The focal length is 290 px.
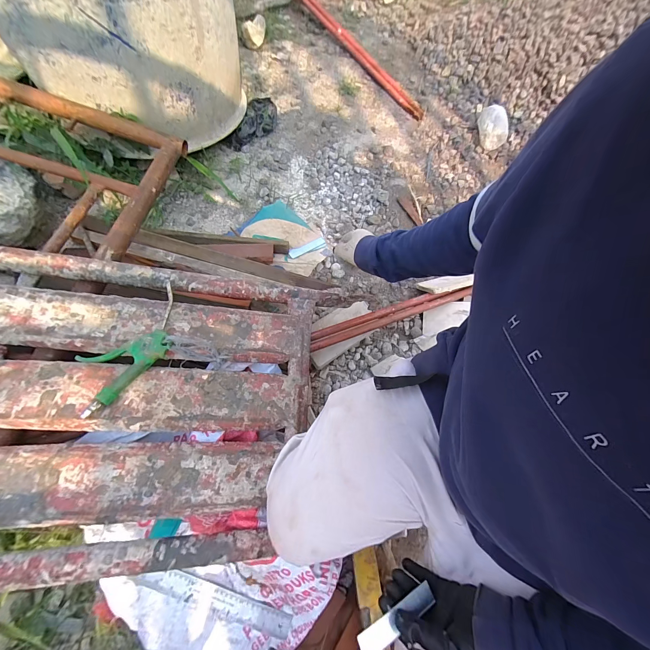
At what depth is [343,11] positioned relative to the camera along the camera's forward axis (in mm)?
1255

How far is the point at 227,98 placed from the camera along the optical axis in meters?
0.87

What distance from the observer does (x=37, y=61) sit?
0.67m

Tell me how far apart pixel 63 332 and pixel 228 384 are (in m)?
0.28

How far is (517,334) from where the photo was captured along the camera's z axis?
21.3 cm

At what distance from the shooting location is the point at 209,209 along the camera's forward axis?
905mm

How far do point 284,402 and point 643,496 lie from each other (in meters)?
0.46

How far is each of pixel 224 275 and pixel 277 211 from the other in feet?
0.93

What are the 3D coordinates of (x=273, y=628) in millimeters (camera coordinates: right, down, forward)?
(-93, 551, 526)

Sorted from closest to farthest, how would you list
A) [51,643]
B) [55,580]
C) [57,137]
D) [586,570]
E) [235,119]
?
[586,570] < [55,580] < [51,643] < [57,137] < [235,119]

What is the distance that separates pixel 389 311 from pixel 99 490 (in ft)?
2.07

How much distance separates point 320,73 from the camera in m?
1.10

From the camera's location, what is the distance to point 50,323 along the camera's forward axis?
477 millimetres

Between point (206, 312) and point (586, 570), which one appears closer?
point (586, 570)

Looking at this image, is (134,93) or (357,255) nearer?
(357,255)

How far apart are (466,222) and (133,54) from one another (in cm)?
82.4

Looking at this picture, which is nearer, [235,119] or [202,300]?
[202,300]

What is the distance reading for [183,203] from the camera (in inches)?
35.69

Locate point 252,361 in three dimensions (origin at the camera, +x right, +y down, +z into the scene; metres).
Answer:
(-0.141, 0.070, 0.563)

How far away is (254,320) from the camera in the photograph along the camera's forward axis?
0.58 metres

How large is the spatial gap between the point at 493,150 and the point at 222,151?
92.2cm

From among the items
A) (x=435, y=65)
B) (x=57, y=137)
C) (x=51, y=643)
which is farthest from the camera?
(x=435, y=65)

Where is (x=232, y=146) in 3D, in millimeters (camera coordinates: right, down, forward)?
(-310, -599, 972)
